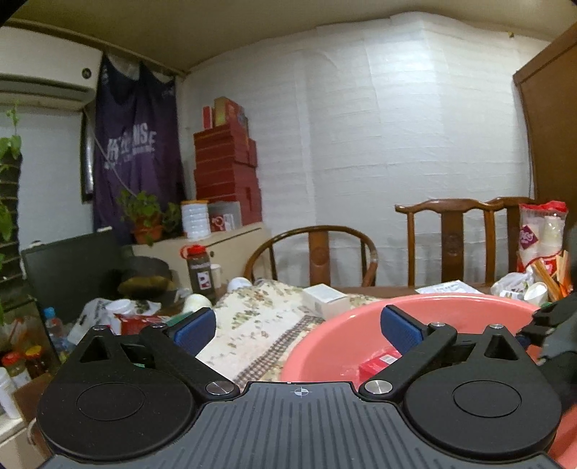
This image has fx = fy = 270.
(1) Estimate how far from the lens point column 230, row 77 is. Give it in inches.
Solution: Approx. 62.7in
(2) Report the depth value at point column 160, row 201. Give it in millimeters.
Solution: Approx. 1441mm
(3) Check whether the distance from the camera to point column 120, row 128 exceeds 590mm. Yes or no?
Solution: Yes
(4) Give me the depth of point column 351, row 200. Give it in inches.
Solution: Approx. 60.9in
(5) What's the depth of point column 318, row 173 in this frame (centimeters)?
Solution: Approx. 158.7cm
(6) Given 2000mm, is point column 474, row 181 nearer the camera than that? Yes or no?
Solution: Yes
